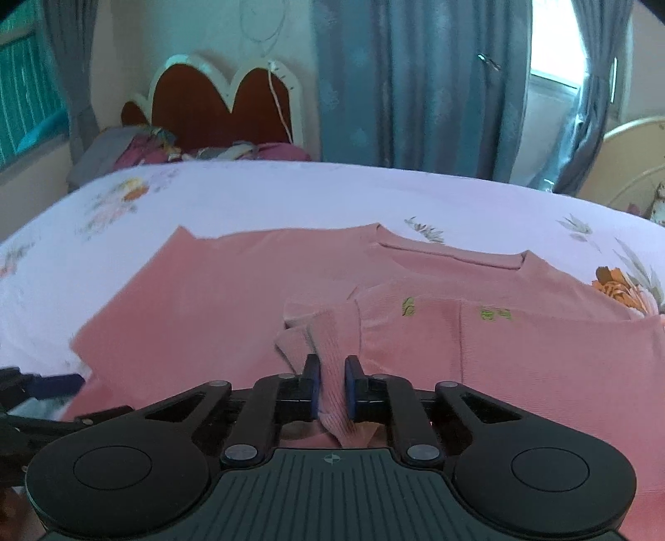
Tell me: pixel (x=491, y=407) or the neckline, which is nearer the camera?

Pixel (x=491, y=407).

